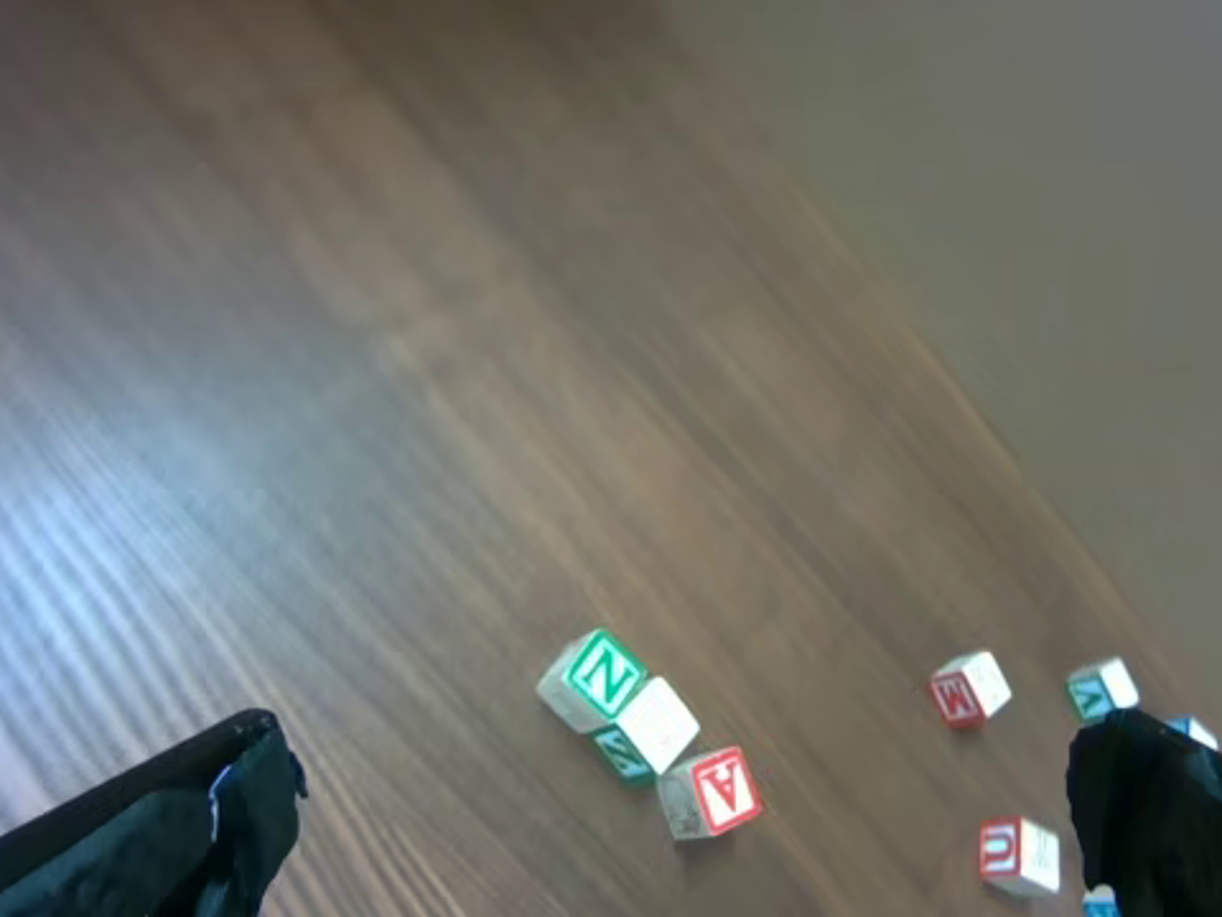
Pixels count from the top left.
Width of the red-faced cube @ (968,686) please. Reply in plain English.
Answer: Around 4 cm across.
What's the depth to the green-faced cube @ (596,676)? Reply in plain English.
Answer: I'd say 34 cm.
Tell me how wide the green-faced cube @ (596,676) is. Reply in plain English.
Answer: Around 3 cm across.
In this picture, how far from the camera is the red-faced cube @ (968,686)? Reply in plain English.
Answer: 47 cm, roughly.
